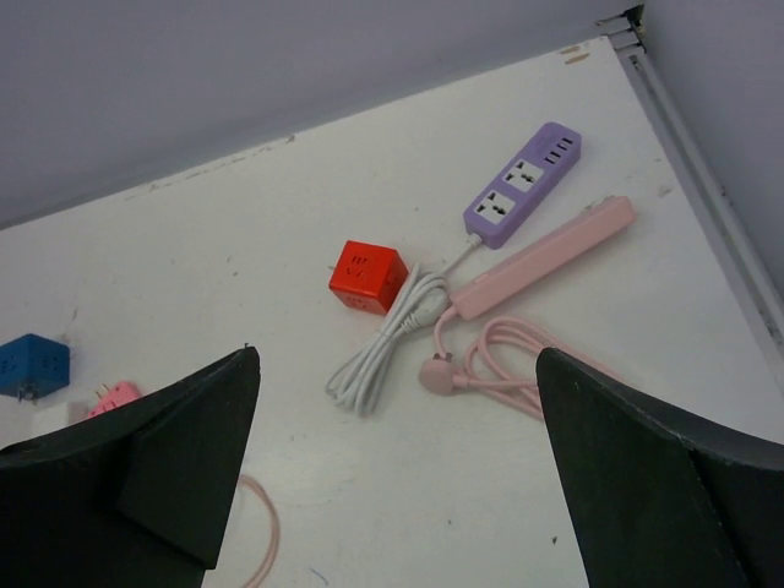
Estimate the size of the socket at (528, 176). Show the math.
Physical span ≈ 16.1 cm
Endpoints: (477, 234), (571, 130)
Span in pixels = √((571 − 477)² + (234 − 130)²) = 140 px
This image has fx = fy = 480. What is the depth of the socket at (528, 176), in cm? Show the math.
Distance = focal length × physical span / span in pixels = 480 × 16.1 / 140 = 55.2 cm
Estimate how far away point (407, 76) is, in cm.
67.3
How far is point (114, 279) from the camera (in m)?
0.675
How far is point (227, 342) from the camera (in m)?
0.585
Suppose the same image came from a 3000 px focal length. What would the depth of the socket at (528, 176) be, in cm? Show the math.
Distance = focal length × physical span / span in pixels = 3000 × 16.1 / 140 = 345.0 cm
